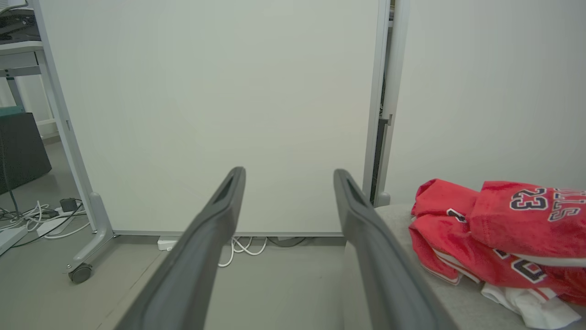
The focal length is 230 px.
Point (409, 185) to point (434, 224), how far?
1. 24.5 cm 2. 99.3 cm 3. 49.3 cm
3. 49.3 cm
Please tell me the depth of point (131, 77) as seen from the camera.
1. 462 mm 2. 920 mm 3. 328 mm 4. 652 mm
4. 652 mm
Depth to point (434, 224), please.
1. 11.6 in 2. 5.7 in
1. 11.6 in
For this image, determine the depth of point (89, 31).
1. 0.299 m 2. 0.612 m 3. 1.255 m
2. 0.612 m
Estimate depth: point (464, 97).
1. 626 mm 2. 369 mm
1. 626 mm
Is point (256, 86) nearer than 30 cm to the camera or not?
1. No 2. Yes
1. No
